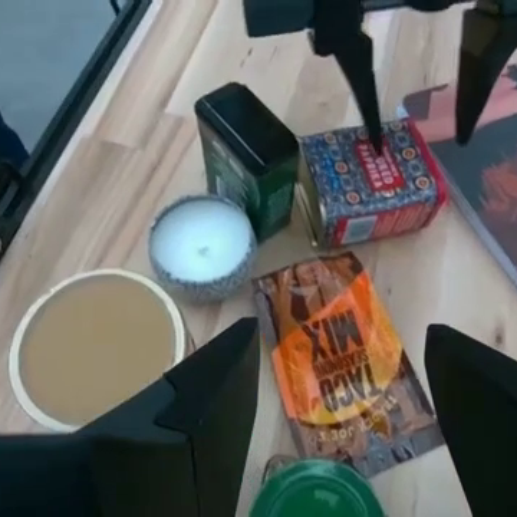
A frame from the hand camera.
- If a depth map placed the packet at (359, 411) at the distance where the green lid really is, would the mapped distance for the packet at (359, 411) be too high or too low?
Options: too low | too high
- too low
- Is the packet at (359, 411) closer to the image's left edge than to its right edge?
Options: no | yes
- no
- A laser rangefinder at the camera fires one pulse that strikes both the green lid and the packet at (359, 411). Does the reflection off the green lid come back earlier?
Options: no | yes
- yes
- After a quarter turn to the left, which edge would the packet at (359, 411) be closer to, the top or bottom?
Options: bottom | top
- top
